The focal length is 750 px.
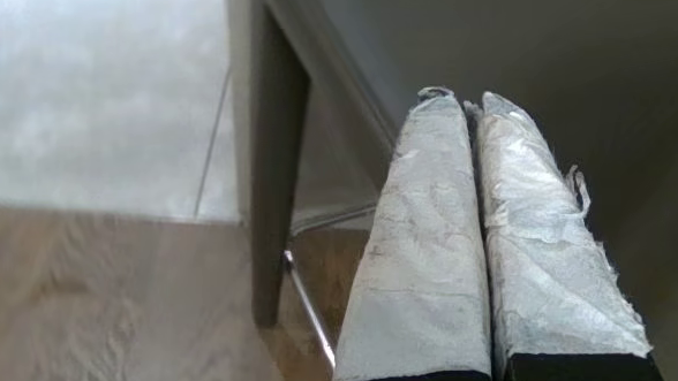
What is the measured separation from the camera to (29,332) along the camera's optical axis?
949mm

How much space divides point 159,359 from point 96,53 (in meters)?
0.58

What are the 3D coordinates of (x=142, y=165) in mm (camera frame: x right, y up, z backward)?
(-286, 39, -1126)

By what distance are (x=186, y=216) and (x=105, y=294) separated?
0.498 ft

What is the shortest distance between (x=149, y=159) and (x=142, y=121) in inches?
3.13

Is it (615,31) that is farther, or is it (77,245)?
(77,245)

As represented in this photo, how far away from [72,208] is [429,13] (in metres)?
0.74

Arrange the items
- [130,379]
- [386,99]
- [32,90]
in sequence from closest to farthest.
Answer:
1. [386,99]
2. [130,379]
3. [32,90]

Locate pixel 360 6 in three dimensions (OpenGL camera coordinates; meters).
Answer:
(0.014, 0.116, -0.468)

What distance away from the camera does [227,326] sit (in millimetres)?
969

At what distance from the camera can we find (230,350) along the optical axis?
94.9cm

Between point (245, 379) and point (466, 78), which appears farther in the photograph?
point (245, 379)

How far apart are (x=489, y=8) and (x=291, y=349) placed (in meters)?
0.59

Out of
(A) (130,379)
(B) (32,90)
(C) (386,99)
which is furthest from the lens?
(B) (32,90)

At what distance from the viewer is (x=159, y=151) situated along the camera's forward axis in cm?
114.5

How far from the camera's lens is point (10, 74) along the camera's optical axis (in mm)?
1227

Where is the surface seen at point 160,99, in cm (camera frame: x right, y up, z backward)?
(-28.0, 14.6, -121.2)

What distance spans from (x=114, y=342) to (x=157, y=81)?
467 mm

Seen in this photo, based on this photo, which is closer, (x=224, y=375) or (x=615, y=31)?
(x=615, y=31)

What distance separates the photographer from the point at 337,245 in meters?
1.05

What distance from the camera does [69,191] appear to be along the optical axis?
108.6cm

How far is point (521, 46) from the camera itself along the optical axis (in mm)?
453

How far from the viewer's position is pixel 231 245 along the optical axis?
1045mm
